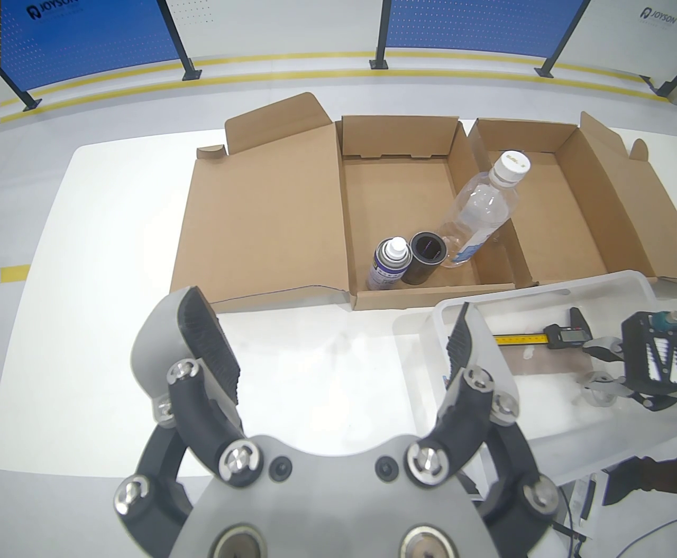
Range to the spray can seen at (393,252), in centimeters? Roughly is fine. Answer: 29 cm
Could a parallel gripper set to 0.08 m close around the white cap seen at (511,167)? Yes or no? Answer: Yes
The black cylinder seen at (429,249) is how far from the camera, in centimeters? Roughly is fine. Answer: 34 cm
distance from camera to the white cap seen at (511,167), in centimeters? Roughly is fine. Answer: 24 cm
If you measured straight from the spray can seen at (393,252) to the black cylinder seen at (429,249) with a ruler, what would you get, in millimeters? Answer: 83 mm
